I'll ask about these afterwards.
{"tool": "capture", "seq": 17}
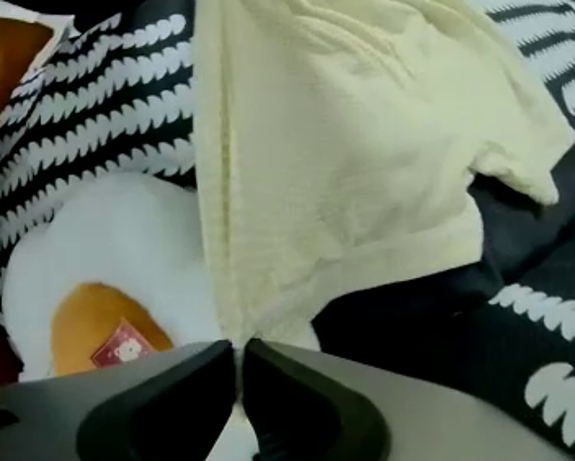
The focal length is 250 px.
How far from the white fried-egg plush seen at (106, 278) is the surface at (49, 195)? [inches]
6.2
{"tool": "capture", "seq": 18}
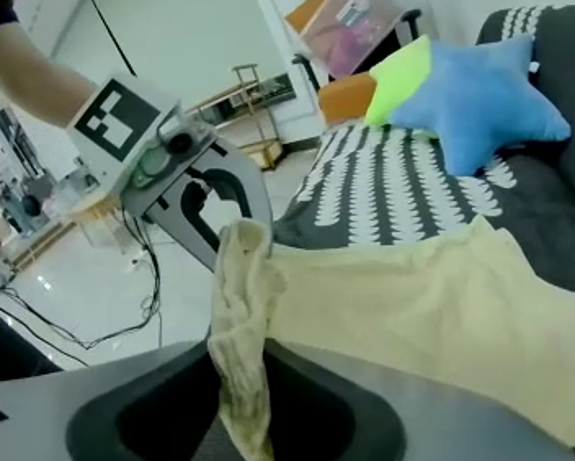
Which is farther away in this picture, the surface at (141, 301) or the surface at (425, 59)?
surface at (141, 301)
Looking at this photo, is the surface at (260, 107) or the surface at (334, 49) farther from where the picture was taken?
surface at (260, 107)
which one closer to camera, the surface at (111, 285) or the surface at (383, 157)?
surface at (383, 157)
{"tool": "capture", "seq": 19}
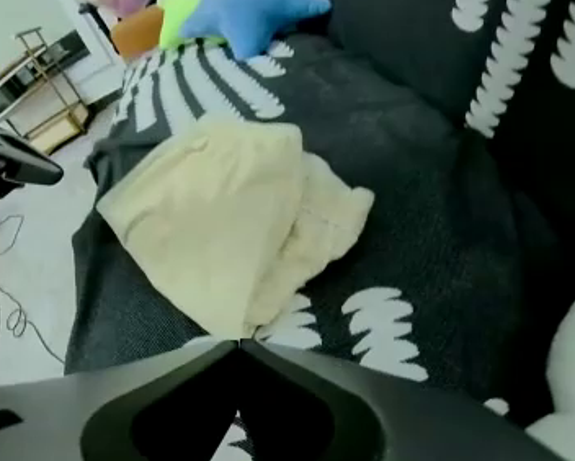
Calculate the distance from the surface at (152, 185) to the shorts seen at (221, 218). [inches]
4.2
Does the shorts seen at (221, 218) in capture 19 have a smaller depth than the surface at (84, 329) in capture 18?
yes
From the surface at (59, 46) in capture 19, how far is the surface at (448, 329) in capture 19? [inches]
88.4
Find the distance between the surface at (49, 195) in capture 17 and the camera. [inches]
8.0
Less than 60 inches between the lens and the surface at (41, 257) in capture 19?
yes
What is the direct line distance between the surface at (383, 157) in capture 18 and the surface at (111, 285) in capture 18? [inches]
61.8
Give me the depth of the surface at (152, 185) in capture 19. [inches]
9.7
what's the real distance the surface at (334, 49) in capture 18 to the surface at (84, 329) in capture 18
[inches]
76.4
